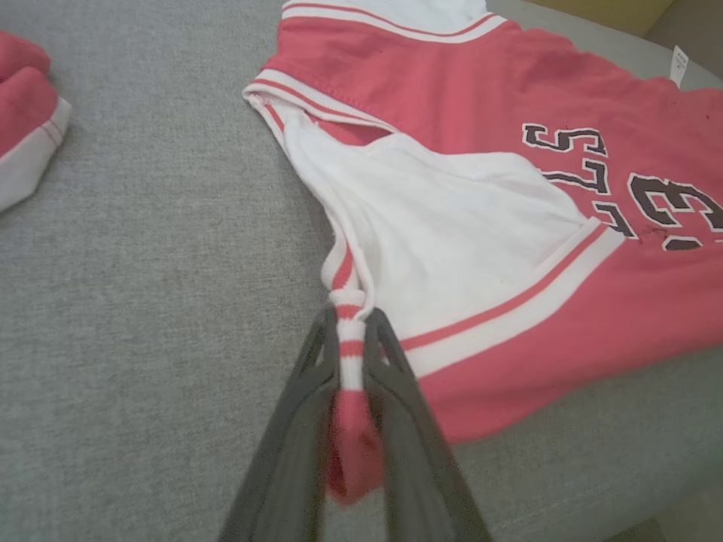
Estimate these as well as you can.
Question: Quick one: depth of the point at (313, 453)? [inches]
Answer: 2.5

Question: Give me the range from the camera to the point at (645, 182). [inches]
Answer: 9.3

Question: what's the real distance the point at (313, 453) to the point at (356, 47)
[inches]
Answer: 8.5

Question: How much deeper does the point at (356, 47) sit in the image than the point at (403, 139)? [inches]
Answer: 1.2

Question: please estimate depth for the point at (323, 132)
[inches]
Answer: 6.7

